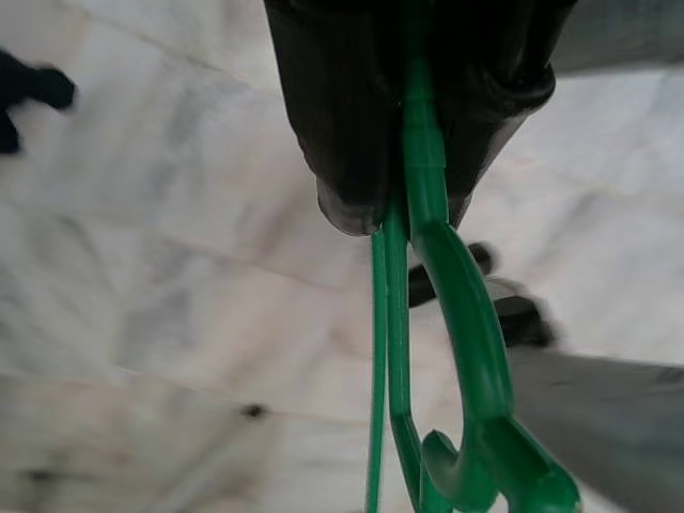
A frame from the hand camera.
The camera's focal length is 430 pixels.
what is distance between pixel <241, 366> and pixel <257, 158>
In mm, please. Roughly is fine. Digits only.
386
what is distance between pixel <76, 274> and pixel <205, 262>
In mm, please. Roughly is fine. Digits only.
247
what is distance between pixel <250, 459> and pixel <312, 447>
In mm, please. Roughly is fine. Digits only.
128
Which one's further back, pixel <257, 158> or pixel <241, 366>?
pixel <241, 366>
